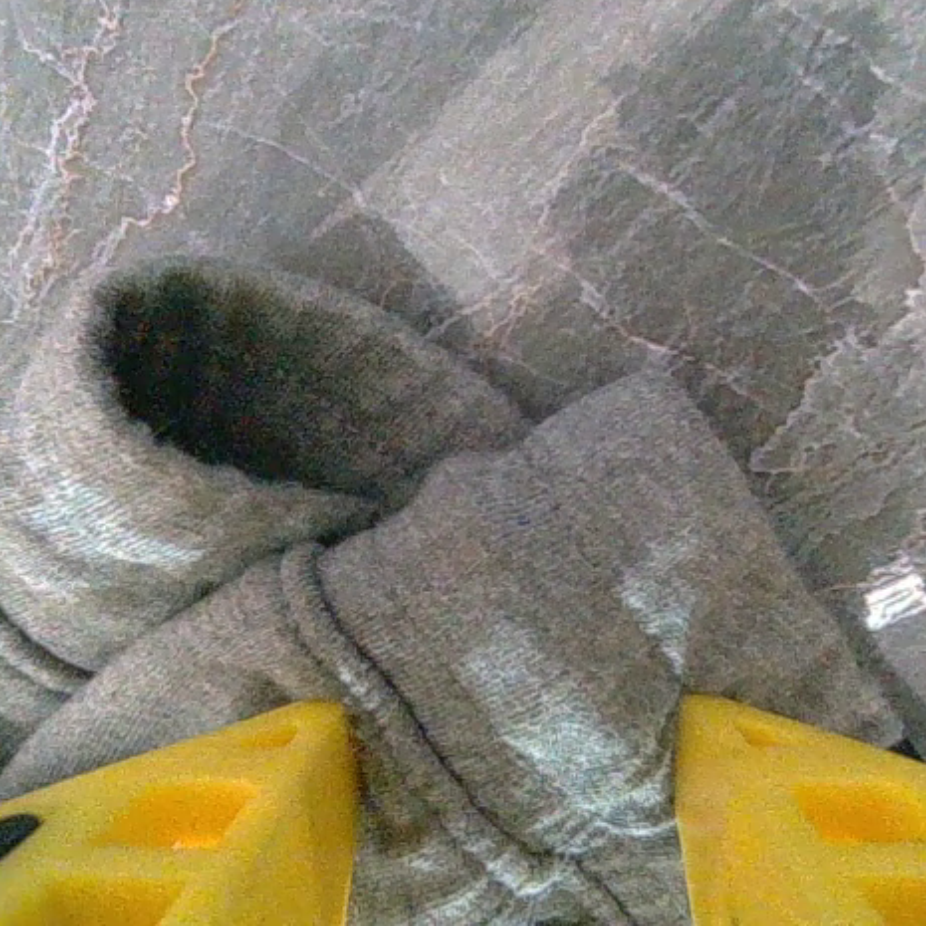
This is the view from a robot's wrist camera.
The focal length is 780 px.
Determine how far the end effector tips are from the grey cloth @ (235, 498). Report lengths in mm. Just the number.
44

